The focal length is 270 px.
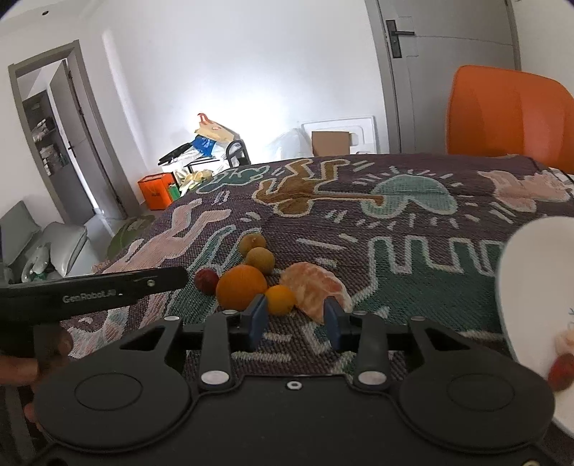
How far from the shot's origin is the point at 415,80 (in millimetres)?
1226

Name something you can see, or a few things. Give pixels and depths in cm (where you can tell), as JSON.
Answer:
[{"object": "white bowl", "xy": [531, 280]}, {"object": "red fruit", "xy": [562, 373]}, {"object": "small orange kumquat", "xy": [280, 299], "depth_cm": 20.4}, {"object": "peeled mandarin", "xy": [316, 287], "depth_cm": 20.6}]

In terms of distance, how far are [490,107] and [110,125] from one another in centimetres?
288.4

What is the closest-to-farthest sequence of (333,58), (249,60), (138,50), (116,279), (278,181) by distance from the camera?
(116,279) → (278,181) → (333,58) → (249,60) → (138,50)

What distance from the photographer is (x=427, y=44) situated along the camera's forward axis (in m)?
1.062

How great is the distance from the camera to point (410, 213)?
0.277m

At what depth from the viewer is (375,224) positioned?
0.280 meters

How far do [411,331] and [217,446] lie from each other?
6.8cm

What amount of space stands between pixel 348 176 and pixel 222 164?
1568 mm

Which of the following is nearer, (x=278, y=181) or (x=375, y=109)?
(x=278, y=181)

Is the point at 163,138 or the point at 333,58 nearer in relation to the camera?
the point at 333,58

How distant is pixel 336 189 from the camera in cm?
35.1

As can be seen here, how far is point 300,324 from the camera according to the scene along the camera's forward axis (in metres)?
0.200

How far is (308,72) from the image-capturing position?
1.422 metres

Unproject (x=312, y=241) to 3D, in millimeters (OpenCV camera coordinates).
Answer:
(19, 5, 276)

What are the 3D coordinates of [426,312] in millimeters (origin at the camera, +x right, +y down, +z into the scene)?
(98, 56, 176)

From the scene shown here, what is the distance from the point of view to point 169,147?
2153mm

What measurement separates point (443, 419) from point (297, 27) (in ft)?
5.817
